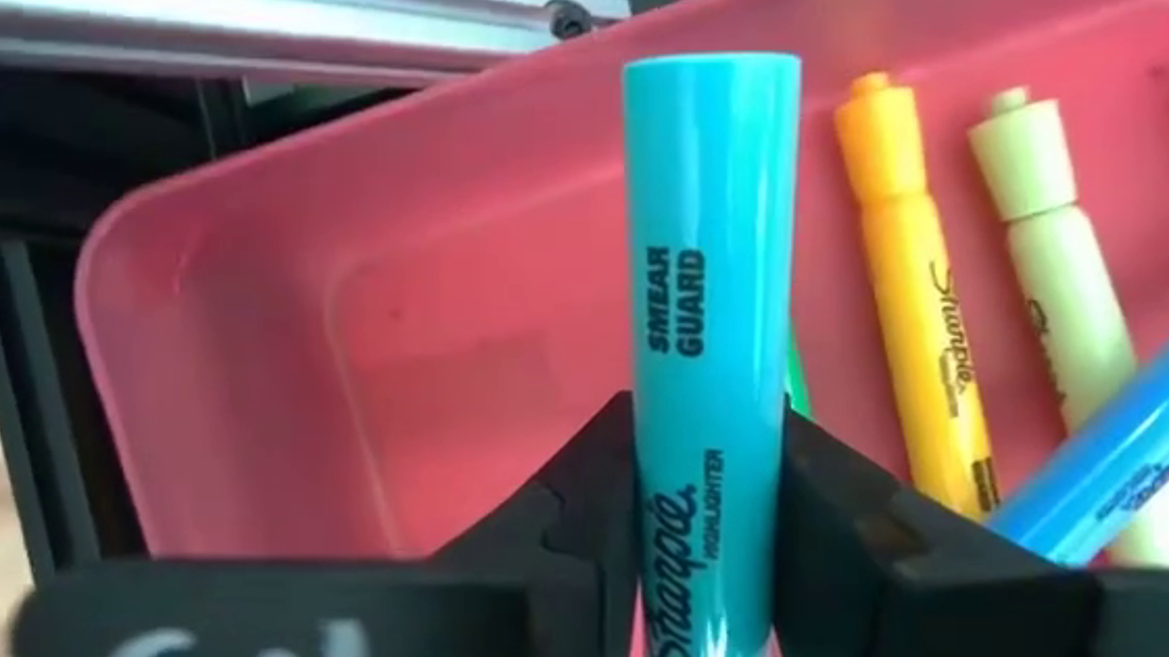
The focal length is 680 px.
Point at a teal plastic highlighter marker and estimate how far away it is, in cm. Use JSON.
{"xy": [710, 347], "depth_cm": 6.8}
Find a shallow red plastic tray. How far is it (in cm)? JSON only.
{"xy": [353, 326], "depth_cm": 17.5}
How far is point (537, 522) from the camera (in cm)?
6.5
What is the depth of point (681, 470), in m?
0.073
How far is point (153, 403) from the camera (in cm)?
12.2
